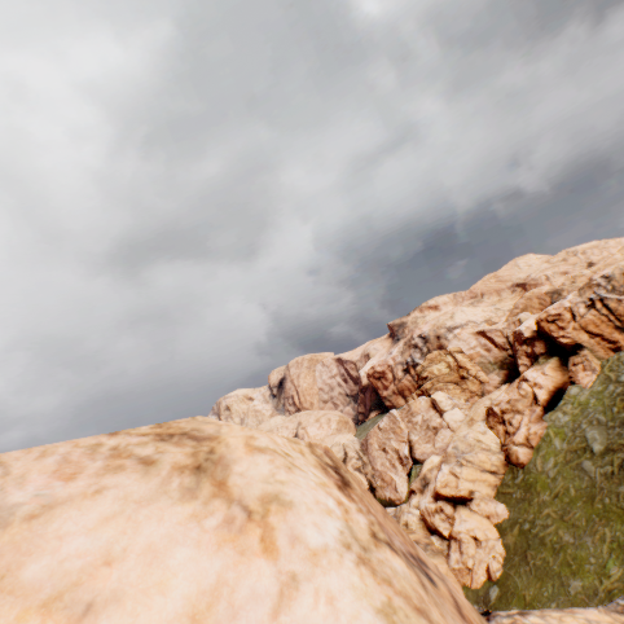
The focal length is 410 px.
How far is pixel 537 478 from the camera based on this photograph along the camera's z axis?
1149 inches

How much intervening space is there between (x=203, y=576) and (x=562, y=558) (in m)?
28.6

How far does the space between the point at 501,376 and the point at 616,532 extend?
863 inches

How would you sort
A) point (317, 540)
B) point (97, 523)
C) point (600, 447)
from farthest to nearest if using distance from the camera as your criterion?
point (600, 447) > point (317, 540) > point (97, 523)

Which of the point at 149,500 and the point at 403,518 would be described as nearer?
the point at 149,500

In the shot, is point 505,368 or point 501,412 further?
point 505,368

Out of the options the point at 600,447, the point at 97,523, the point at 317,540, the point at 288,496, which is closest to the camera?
the point at 97,523

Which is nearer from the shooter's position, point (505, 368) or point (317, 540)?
point (317, 540)

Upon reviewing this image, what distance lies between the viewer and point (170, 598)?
2479 mm

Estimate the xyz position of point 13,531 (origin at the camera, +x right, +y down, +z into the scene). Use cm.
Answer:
(-193, 143, 270)

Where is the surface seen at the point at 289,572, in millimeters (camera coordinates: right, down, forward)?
(-152, 1791, 2798)

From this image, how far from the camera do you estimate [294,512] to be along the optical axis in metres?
3.34

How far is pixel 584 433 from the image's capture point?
1129 inches

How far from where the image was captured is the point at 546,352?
36.7 meters

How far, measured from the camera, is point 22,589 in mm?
2372

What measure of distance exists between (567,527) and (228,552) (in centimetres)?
2940

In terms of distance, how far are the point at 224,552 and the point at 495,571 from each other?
101ft

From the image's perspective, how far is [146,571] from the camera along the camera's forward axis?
2.61 m

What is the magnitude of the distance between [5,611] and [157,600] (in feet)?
2.53

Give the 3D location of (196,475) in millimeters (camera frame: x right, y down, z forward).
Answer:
(-980, 1402, 3513)

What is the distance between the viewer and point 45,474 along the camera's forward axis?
326cm

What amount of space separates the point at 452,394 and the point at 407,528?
15700 mm

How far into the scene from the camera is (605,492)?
24.2m
